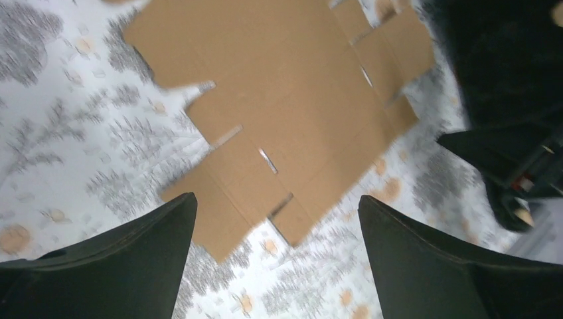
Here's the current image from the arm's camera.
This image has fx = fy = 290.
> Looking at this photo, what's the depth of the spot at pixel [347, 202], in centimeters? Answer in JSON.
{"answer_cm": 35.6}
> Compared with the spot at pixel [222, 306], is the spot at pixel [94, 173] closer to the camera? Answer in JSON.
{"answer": true}
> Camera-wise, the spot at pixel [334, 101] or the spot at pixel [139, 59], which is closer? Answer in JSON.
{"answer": "spot at pixel [139, 59]"}
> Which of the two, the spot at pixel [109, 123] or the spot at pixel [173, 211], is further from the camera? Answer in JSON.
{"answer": "spot at pixel [109, 123]"}
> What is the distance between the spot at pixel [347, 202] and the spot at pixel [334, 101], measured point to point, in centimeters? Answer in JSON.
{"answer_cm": 12.5}
